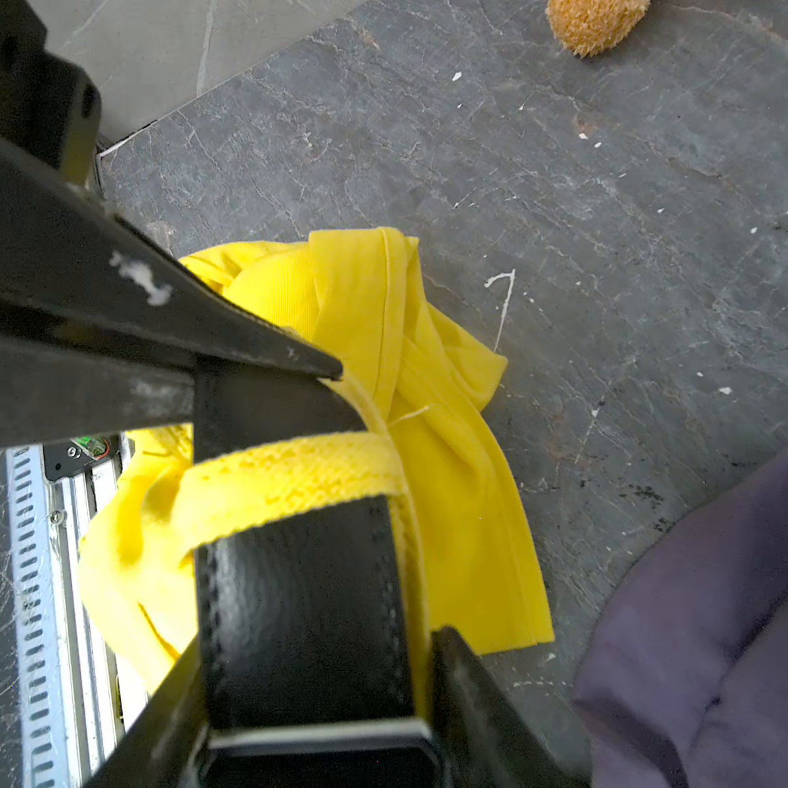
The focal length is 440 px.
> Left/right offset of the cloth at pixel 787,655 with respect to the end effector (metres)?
Should be 0.23 metres to the right.
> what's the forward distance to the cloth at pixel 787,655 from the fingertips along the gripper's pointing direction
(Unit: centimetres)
Close to 9 centimetres.
